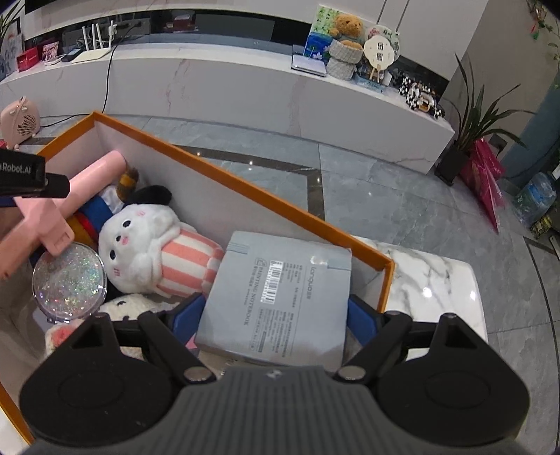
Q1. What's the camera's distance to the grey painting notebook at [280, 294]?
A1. Around 12.9 cm

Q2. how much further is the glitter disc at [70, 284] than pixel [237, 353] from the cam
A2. Around 3.8 cm

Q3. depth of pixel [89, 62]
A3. Around 74.9 cm

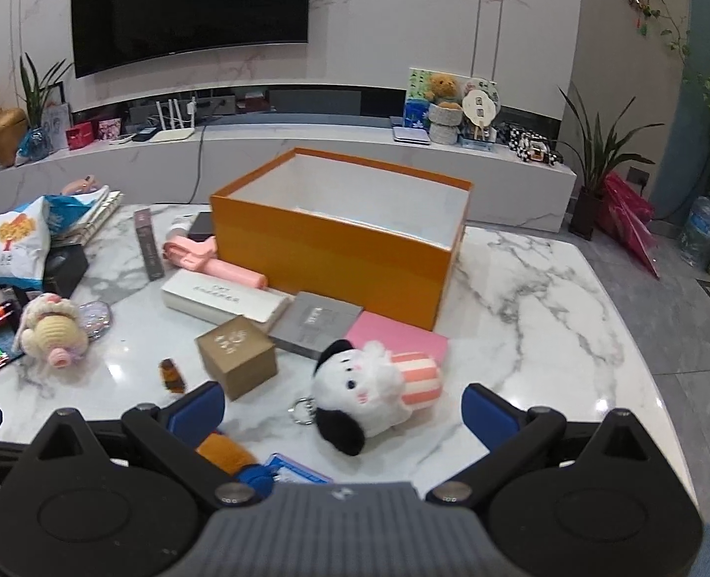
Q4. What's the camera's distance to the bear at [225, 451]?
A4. Around 24.4 cm

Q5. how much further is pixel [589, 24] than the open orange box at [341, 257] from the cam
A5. Around 71.1 cm

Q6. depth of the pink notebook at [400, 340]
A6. Around 39.9 cm

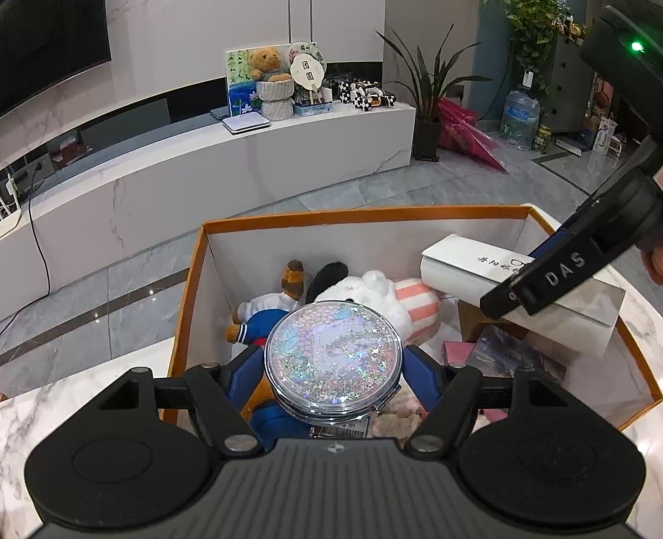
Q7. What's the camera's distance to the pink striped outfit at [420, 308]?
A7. Around 24.1 cm

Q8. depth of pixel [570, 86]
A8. Around 167.1 cm

